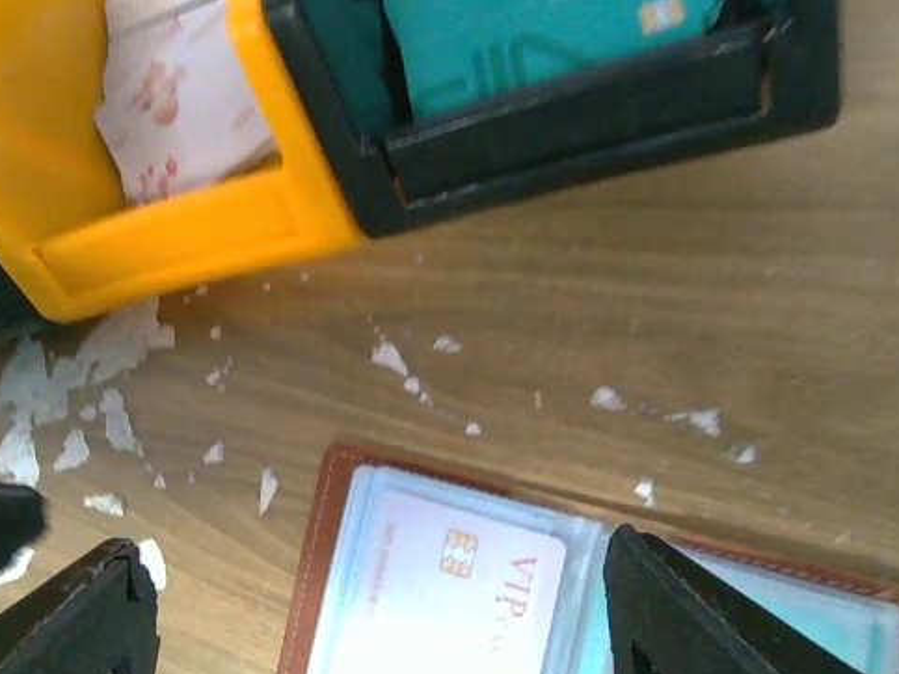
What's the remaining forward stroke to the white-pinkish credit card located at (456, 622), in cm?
6.7 centimetres along the approach axis.

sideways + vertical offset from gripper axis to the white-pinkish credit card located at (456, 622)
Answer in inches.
Shift 0.8 inches right and 3.3 inches down.

